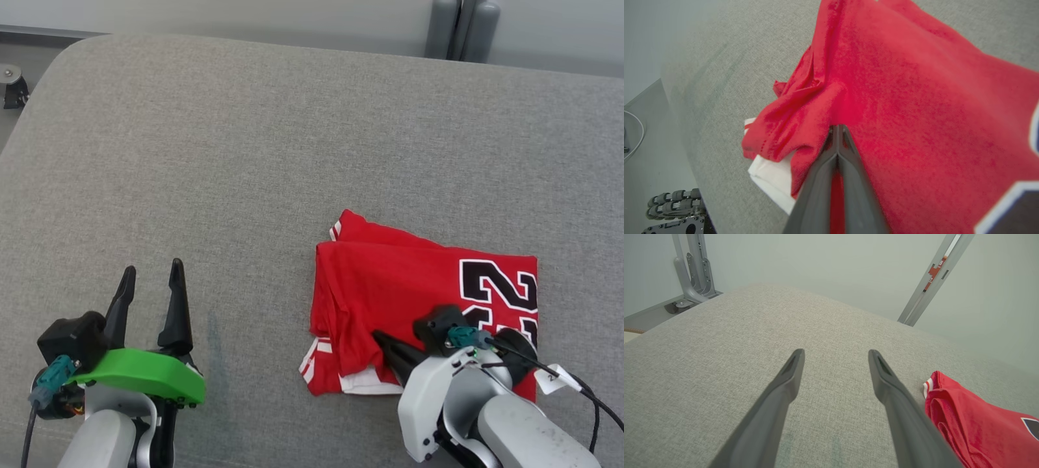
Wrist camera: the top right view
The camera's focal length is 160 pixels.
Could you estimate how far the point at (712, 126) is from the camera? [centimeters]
Looks like 16.2 centimeters.

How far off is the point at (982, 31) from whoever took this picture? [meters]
Roughly 0.130 meters.

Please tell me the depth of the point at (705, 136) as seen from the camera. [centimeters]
Close to 16.0 centimeters.

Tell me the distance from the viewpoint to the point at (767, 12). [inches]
It's roughly 9.0 inches from the lens.

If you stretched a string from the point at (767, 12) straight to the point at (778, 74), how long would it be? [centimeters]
Around 13.2 centimeters.

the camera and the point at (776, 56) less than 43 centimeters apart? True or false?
True

